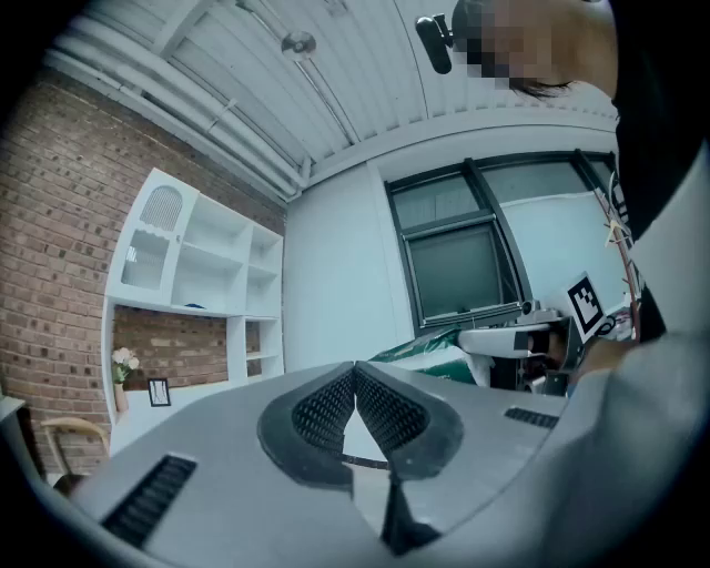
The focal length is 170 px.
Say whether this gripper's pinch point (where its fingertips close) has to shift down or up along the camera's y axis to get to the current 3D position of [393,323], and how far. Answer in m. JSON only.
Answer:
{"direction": "down", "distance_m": 0.226}

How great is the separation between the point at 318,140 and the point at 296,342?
1941mm

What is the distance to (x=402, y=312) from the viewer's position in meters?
1.056

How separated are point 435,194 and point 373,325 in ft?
4.760

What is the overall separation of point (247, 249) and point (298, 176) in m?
0.861

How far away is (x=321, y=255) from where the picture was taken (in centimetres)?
145.4

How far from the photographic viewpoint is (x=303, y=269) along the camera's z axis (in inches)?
59.52

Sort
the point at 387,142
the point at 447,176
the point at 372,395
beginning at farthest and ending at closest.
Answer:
1. the point at 447,176
2. the point at 387,142
3. the point at 372,395

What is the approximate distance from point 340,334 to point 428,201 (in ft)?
5.036

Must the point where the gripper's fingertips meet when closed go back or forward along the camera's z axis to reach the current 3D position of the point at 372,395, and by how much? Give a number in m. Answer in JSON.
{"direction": "back", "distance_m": 0.024}

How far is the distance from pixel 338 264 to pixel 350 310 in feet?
1.259

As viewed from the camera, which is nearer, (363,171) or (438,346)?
(438,346)

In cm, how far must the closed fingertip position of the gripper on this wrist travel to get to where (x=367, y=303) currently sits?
108.5

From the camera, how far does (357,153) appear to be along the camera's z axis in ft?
4.589

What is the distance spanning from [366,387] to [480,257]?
5.223ft

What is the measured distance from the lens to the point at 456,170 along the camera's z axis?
4.599 feet

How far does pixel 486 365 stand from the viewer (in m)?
0.158

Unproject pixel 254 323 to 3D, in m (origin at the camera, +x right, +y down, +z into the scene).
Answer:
(-0.789, 0.331, 1.194)

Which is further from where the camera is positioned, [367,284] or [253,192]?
[253,192]

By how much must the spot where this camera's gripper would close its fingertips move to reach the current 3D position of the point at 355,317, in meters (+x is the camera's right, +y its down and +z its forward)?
(0.001, 0.211, 1.094)

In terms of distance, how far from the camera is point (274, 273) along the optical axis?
1136 mm

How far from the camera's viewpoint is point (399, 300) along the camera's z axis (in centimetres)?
107.8

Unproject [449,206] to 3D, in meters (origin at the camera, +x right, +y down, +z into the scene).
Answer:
(0.944, -0.741, 1.445)

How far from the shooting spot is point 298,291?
148.0 cm

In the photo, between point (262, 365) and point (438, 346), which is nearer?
point (438, 346)

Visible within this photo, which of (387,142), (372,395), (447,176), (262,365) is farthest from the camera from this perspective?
(447,176)

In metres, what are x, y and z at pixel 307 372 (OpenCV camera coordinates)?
(-0.027, 0.054, 0.090)
